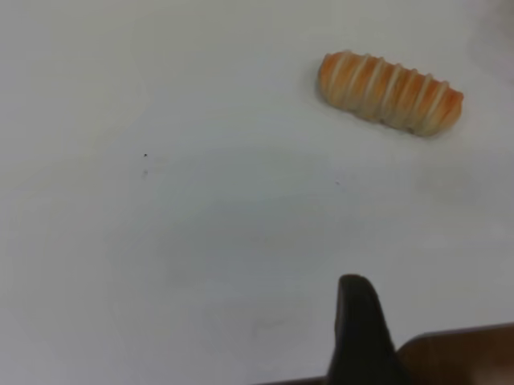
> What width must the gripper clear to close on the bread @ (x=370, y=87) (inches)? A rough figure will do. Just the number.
2
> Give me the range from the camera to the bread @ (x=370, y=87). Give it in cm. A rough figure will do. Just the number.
45
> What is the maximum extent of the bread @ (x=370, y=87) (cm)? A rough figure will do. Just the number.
13
